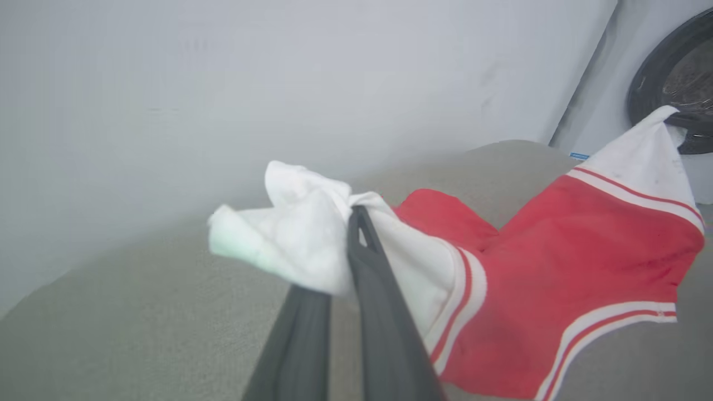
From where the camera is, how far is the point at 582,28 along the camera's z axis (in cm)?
72.9

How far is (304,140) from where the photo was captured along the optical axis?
24.52 inches

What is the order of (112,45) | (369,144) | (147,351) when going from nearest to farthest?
(147,351) → (112,45) → (369,144)

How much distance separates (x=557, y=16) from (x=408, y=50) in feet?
1.441

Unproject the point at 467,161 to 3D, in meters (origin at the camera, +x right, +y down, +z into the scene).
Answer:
(0.238, -0.062, 0.583)

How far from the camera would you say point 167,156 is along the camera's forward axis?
53.2cm

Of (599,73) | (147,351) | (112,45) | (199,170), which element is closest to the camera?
(147,351)

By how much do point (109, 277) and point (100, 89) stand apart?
30.8 centimetres

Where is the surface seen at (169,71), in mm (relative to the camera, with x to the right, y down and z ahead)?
(-320, -204, 452)

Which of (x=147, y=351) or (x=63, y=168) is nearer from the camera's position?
(x=147, y=351)

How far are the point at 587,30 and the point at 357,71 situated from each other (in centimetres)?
70.9

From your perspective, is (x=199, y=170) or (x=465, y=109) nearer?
(x=199, y=170)

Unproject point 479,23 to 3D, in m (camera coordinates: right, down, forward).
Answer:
(0.281, -0.382, 0.610)

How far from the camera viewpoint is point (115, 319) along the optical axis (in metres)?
0.314

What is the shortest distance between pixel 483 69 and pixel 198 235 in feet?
2.420

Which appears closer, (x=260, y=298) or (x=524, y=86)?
(x=260, y=298)

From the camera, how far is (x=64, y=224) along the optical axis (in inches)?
21.14

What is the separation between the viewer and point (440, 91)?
0.679 meters

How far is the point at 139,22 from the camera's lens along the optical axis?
1.312ft

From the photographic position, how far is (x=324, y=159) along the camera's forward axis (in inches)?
26.47

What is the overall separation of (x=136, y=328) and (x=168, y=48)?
1.375ft

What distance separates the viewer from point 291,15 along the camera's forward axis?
0.471 m

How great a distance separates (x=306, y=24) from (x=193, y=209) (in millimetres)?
470
